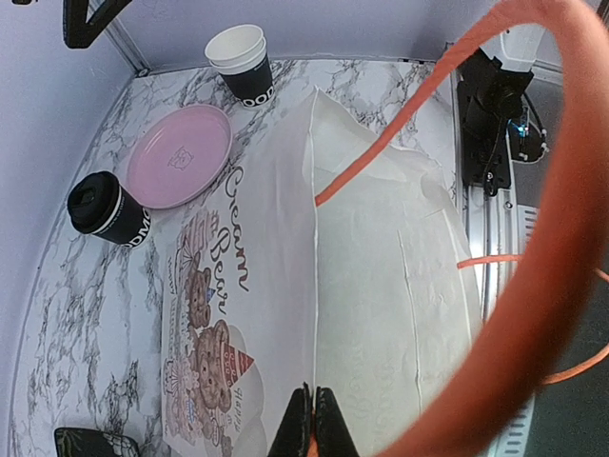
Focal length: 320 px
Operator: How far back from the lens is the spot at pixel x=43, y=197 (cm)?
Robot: Approx. 50.0 cm
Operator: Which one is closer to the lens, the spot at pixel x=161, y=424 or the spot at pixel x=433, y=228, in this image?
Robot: The spot at pixel x=433, y=228
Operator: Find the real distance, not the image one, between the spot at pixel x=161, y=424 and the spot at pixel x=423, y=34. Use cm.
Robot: Approx. 76.0 cm
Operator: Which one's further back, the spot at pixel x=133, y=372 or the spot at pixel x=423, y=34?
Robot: The spot at pixel x=423, y=34
